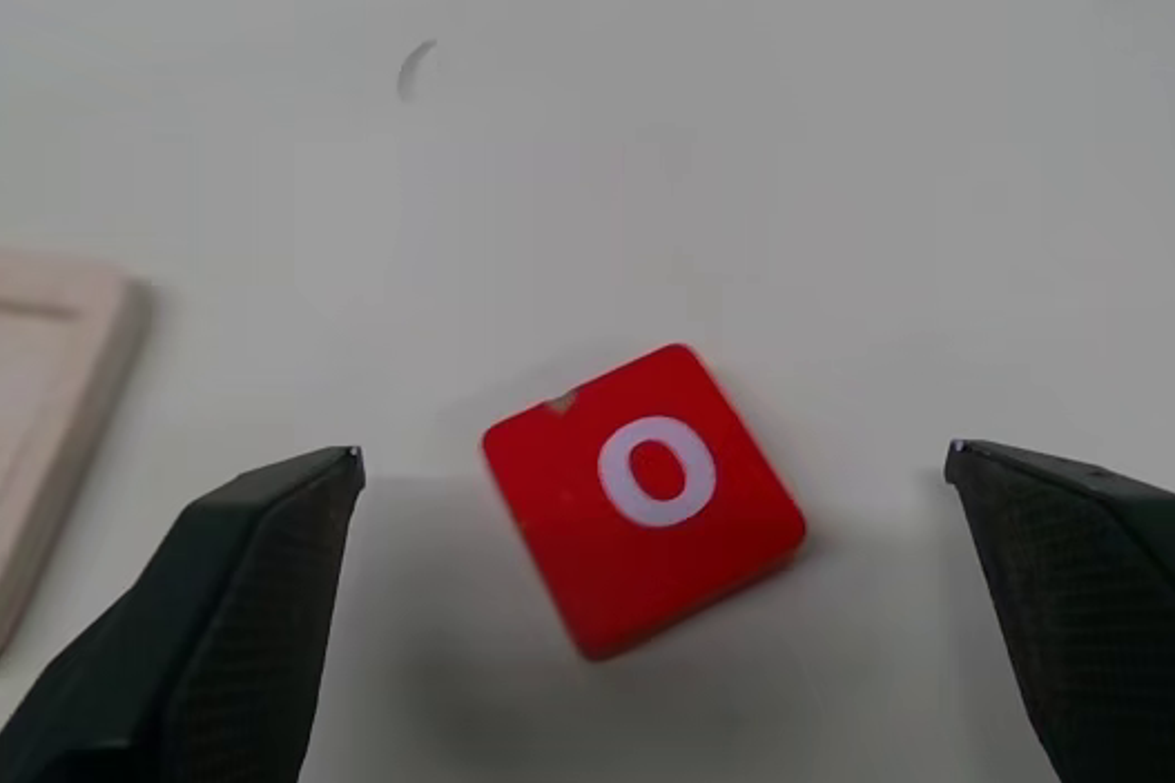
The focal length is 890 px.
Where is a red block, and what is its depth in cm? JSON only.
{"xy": [652, 509], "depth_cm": 10.6}
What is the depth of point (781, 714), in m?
0.103
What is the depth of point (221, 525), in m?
0.073
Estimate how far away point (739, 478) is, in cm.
10.8
